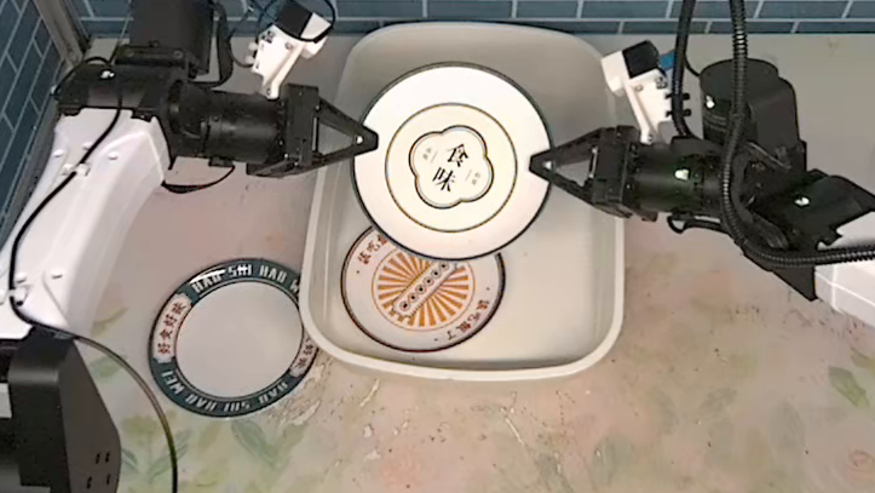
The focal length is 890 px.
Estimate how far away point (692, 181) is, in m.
0.707
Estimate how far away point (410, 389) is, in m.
0.916
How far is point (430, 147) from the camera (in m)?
0.797
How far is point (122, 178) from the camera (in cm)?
55.7
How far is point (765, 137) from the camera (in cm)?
63.6
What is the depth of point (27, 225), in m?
0.514
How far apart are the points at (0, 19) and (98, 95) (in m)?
0.591
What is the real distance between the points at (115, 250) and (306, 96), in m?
0.212
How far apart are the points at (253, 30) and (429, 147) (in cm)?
18.2
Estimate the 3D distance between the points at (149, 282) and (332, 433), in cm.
27.3
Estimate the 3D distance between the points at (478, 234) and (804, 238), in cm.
28.2
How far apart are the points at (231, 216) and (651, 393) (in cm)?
51.5
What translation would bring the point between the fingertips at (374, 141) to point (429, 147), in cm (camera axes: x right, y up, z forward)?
4.8, -0.5, 0.2
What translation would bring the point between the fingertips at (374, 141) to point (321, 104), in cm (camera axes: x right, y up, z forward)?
-4.1, 3.2, -4.1
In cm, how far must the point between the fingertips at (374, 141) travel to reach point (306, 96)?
9.5
